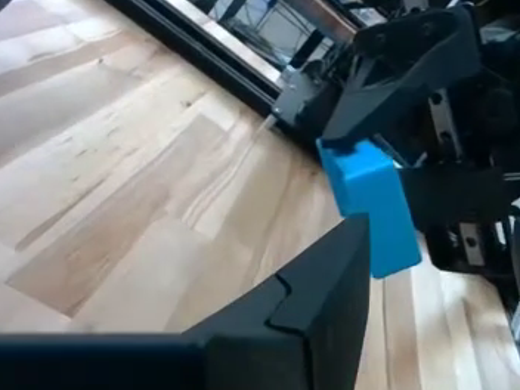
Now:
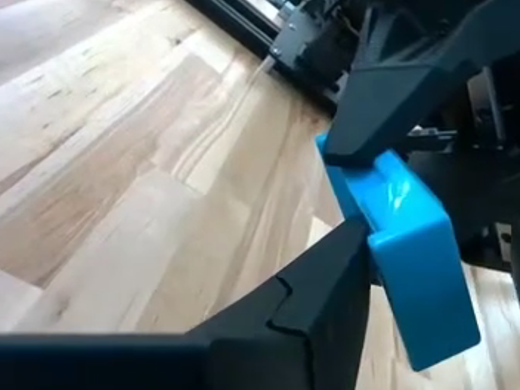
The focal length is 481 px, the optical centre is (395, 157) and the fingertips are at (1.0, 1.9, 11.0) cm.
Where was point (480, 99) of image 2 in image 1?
[442, 124]
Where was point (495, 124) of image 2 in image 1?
[454, 143]
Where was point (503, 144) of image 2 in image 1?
[460, 158]
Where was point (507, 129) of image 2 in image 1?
[463, 147]
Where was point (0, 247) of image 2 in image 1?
[36, 282]
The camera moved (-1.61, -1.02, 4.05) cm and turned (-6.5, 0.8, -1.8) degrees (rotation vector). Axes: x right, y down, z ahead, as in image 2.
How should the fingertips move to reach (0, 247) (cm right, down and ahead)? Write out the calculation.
Same point in image 1: (36, 282)
Lens distortion: small
Without the rotation = (36, 282) rotated by (6.5, -0.8, 1.8) degrees = (30, 215)
Shift in y = 215 − 247 = -32 px
Pixels from centre = 215 − 157 = 58 px
Depth = (focal length × move down − pixels from centre × move ahead) ÷ shift = (481 × (-1.02) − 58 × 4.05) ÷ (-32) = (-490.62 − 234.9) ÷ (-32) = -725.52 ÷ (-32) = 22.7 cm
Right of the camera ≈ -19.0 cm
Down from the camera ≈ 4.3 cm
From the fingertips = (right, down, depth) − fingertips = (-19.0, 4.3, 22.7) − (1.0, 1.9, 11.0) = (-20.0, 2.4, 11.7) cm
If I closed now, would that point be between the fingertips? no
